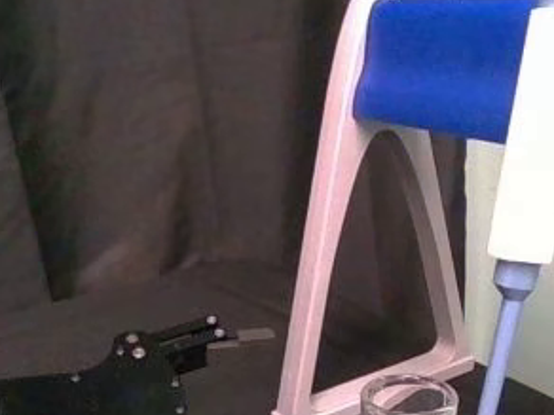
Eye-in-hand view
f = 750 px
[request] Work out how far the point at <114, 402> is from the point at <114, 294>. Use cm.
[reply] ~44.9 centimetres
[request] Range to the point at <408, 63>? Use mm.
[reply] ~415 millimetres
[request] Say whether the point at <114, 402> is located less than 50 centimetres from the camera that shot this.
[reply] Yes
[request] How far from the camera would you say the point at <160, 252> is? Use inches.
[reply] ~31.9 inches
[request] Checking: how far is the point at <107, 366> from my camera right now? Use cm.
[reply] ~33.9 centimetres
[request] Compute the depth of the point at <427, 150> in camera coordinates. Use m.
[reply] ~0.495 metres
